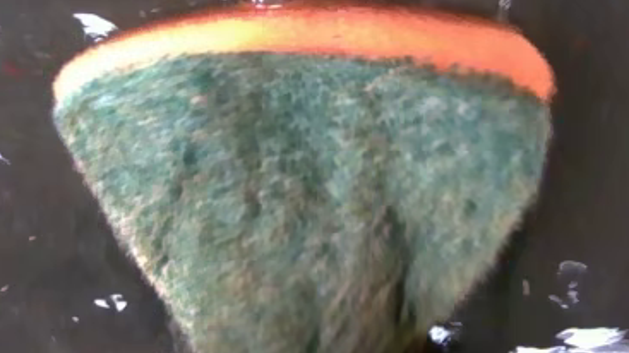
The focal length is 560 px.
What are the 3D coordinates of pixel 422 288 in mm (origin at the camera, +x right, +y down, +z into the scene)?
(15, 15, 78)

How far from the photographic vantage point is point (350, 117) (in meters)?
0.074

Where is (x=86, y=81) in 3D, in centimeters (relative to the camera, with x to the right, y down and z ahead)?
(-3.2, -1.3, 7.6)

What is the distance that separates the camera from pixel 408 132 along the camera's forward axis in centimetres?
7.5

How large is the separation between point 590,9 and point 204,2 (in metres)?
0.054

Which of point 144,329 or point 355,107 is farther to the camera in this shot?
point 144,329

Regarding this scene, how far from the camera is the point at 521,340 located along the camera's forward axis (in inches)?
3.80

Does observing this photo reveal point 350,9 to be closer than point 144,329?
Yes

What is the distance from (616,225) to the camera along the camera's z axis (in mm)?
92

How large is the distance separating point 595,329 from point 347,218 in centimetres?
5.4

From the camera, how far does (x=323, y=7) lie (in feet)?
0.244

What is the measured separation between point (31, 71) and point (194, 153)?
28 mm

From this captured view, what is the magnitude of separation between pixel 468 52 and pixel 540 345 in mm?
54

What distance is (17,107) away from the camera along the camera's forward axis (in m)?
0.083

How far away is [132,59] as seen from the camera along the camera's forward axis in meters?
0.074

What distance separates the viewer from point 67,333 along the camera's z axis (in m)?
0.100

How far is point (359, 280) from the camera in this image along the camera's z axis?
0.076 m

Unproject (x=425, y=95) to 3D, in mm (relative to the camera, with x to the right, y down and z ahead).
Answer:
(15, -11, 74)

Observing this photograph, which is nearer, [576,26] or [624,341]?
[576,26]

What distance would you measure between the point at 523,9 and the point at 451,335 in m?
0.053
